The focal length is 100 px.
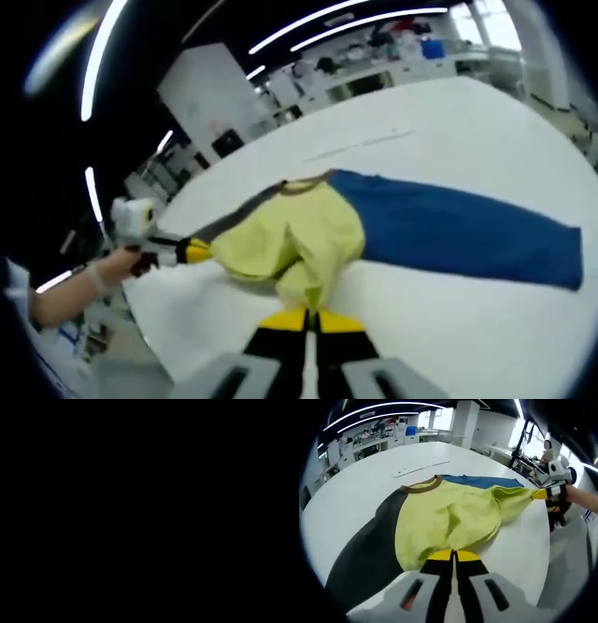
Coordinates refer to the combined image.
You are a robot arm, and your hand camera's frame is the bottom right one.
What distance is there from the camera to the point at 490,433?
11.268 feet

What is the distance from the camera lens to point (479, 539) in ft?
0.54

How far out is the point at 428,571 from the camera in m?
0.07

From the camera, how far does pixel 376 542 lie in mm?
138

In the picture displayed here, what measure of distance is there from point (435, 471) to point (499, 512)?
28.2 cm

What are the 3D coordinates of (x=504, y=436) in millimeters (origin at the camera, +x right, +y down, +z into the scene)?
(2359, -3290, 3110)

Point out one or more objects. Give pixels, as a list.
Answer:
- dark sleeve (369,553)
- white table (355,487)

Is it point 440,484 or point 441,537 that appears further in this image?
point 440,484

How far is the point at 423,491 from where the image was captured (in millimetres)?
259

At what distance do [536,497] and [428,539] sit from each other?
28.3 centimetres

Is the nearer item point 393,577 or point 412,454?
point 393,577

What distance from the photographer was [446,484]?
0.30 m

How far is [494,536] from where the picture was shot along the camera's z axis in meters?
0.20

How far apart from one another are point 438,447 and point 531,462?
31.71 inches

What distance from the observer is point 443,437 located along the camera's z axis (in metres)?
2.10

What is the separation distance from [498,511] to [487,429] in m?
5.20

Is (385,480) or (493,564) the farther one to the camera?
(385,480)

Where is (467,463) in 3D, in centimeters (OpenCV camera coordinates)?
(7.6, -24.7, 49.5)
